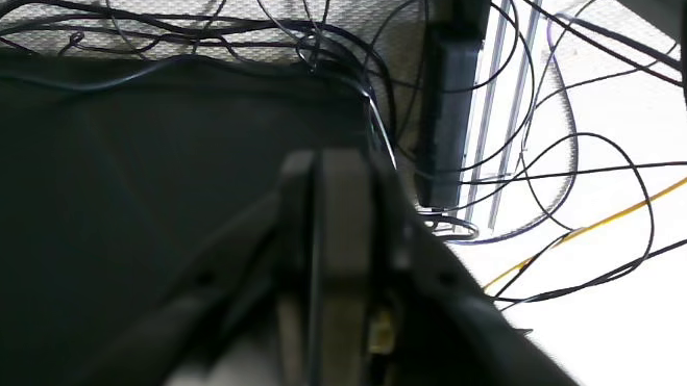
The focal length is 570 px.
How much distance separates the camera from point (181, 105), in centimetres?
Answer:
53.5 cm
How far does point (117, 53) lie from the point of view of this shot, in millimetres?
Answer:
619 mm
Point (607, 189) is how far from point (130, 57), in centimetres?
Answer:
54.0 cm
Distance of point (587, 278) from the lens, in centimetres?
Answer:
68.3 cm
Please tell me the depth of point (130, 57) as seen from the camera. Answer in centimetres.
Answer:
62.1 cm
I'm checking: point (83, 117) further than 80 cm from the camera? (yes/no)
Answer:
no
